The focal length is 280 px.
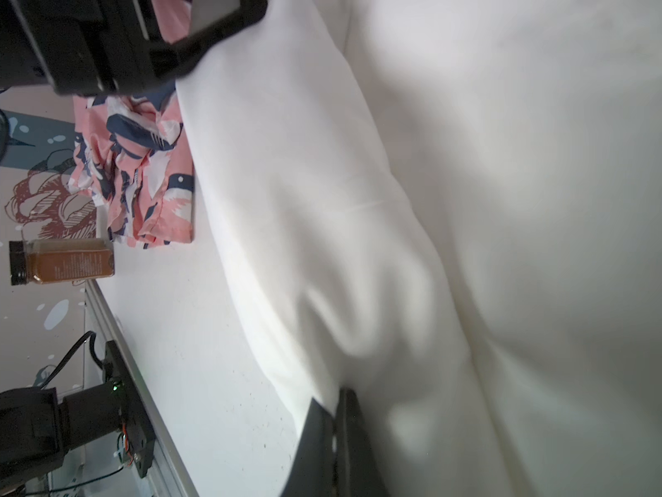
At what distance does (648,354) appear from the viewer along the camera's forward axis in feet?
0.247

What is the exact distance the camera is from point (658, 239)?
0.237ft

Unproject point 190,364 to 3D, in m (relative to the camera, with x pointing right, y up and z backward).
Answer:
(-0.135, -0.103, -0.268)

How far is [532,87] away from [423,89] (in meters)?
0.035

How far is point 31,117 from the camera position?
0.453m

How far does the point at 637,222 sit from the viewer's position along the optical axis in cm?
7.4

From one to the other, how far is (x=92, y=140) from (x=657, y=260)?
0.460 m

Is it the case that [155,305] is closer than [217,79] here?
No

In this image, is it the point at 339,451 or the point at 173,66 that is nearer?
the point at 339,451

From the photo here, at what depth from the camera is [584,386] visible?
84mm

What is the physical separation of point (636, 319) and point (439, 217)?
0.195 ft

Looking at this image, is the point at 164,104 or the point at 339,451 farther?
the point at 164,104

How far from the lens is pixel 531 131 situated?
0.285ft

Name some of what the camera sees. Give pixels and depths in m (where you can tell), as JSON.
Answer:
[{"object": "white shorts", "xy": [407, 215]}, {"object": "pink shorts", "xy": [149, 172], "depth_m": 0.307}, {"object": "jar", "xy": [63, 262], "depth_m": 0.393}]

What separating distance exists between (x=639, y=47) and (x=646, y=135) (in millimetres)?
22

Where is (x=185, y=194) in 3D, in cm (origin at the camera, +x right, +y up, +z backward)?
(-12.4, 4.3, -23.8)

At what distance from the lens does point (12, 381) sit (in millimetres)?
537

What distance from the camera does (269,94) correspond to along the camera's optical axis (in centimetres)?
10.4
